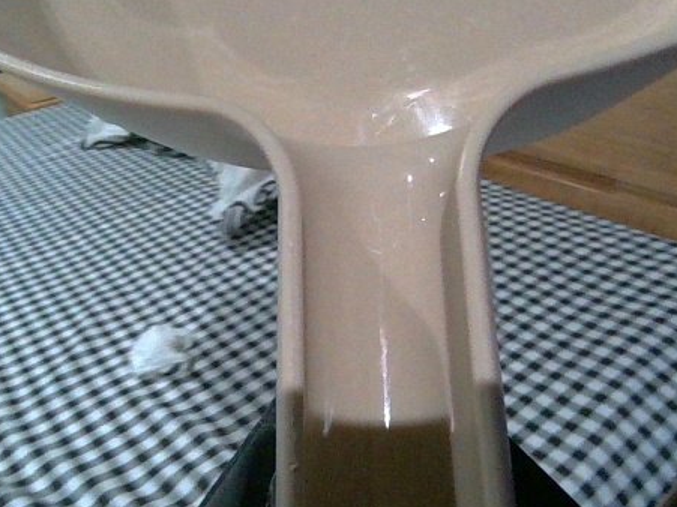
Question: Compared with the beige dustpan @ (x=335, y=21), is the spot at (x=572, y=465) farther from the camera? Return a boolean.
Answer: True

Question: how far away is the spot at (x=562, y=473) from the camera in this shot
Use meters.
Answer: ~0.426 meters

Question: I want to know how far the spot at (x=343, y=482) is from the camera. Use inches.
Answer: ~3.2 inches

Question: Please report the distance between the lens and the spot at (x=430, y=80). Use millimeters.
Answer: ~161 millimeters

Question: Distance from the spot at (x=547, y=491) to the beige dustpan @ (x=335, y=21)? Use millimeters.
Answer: ~132 millimeters

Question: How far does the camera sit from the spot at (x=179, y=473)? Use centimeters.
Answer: ~44.5 centimeters

